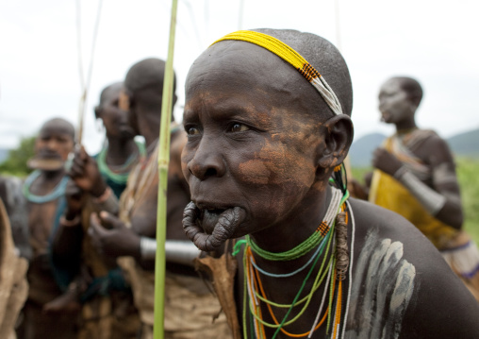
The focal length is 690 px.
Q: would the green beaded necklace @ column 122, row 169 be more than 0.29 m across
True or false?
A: False
